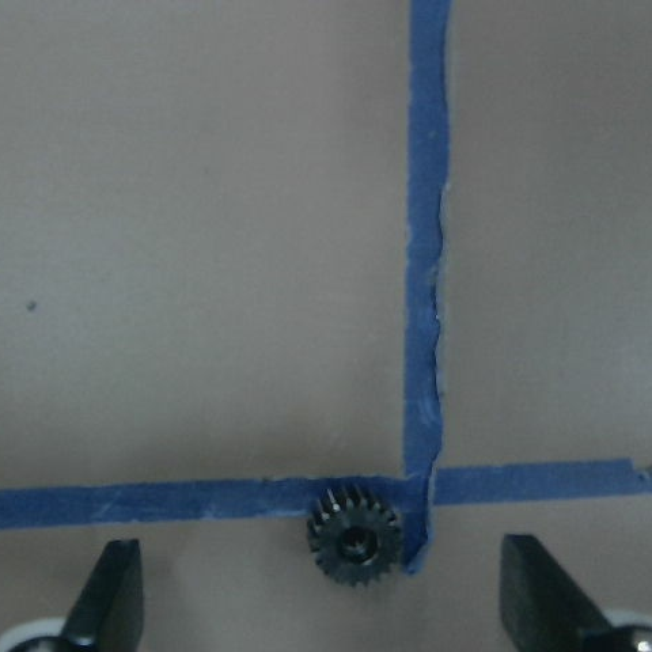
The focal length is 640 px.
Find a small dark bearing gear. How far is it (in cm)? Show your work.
Pixel: (353, 530)
Edge pixels: (317, 505), (389, 567)
Size in pixels = √((389 - 317)² + (567 - 505)²) = 95 px
Actual size ≈ 2.5 cm
Depth = focal length · actual size / size in pixels = 640 · 2.5 / 95 = 16.8 cm
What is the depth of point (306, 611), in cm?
17.2
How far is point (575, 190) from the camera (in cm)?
15.6
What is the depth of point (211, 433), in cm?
16.0
